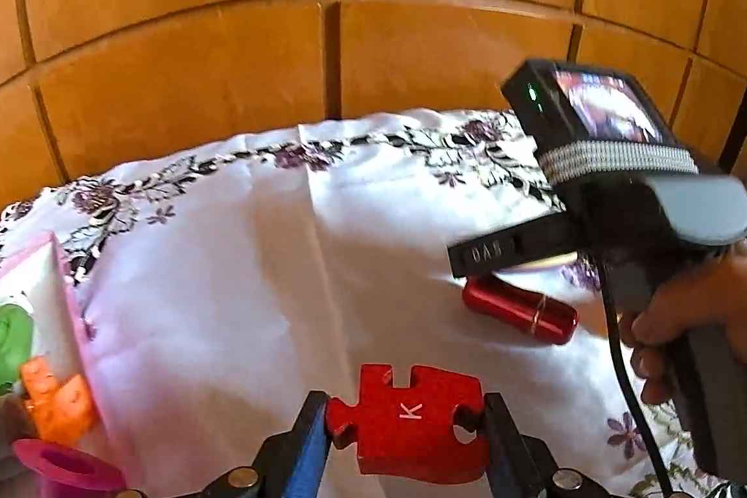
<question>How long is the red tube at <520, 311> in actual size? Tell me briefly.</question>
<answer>Measured end to end, the red tube at <520, 311> is approximately 7.4 cm.</answer>
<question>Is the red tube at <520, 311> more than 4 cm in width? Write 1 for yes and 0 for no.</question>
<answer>0</answer>
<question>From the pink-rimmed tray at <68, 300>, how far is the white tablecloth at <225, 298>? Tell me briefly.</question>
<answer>The distance from the pink-rimmed tray at <68, 300> to the white tablecloth at <225, 298> is 13.5 cm.</answer>
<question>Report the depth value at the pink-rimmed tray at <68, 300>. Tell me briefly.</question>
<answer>From where the picture was taken, the pink-rimmed tray at <68, 300> is about 21.7 cm away.</answer>
